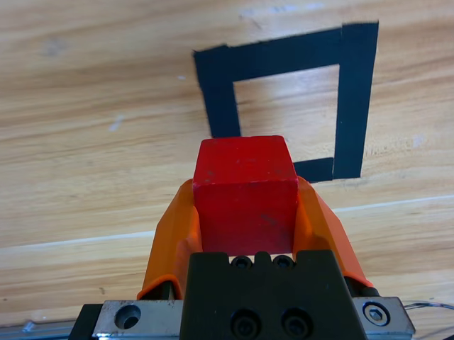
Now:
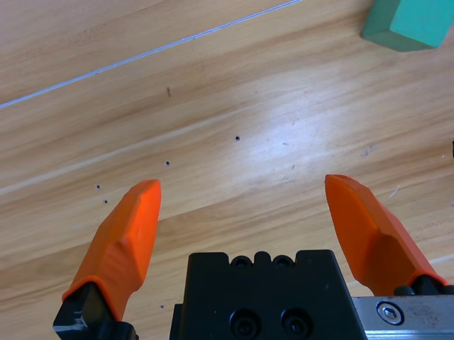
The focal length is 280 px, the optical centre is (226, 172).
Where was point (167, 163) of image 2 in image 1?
out of view
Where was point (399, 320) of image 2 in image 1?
on the gripper
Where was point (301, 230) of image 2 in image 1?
out of view
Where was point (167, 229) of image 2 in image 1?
out of view
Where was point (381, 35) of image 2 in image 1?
out of view
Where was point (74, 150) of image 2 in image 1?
out of view
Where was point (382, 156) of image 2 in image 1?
[79, 61]
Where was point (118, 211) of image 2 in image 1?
on the gripper
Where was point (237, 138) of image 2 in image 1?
out of view
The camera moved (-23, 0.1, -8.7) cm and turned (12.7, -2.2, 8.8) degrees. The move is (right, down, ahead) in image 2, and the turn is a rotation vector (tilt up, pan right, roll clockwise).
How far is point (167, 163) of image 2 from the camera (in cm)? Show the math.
In image 1: out of view, so can't triangulate
Depth by eye ~ 25.5 cm
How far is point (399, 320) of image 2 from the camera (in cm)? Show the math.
In image 1: it moves with the camera, so can't triangulate
Depth by eye ~ 6.6 cm
